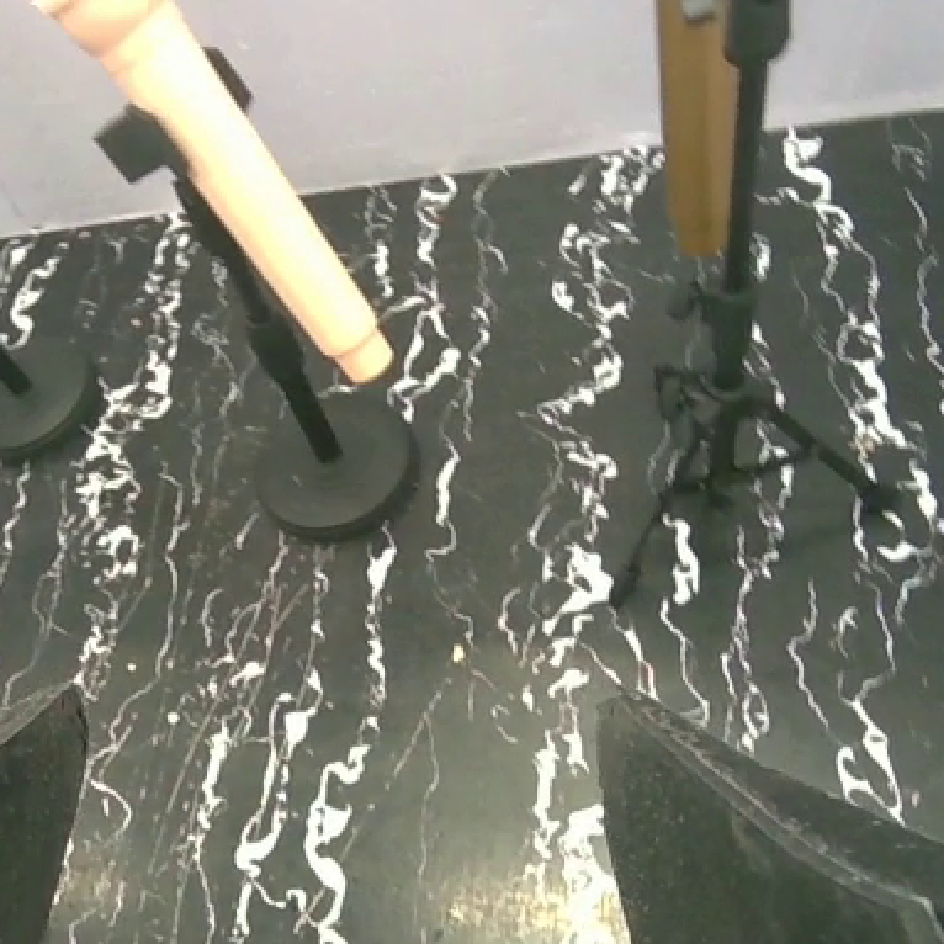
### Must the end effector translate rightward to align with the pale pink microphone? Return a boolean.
false

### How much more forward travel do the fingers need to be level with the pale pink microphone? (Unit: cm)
30.2 centimeters

